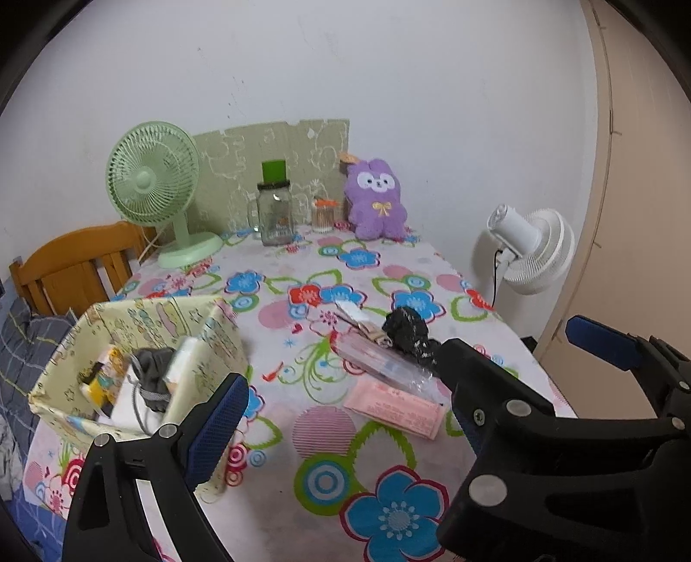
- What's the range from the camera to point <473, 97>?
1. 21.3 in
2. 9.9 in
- 1
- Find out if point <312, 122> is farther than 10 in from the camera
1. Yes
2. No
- 1
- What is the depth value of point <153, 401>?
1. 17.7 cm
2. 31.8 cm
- 1
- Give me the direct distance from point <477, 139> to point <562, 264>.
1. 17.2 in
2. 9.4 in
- 1
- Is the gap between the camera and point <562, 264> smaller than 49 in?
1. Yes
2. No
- 1
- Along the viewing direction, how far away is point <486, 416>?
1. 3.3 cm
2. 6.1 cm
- 2
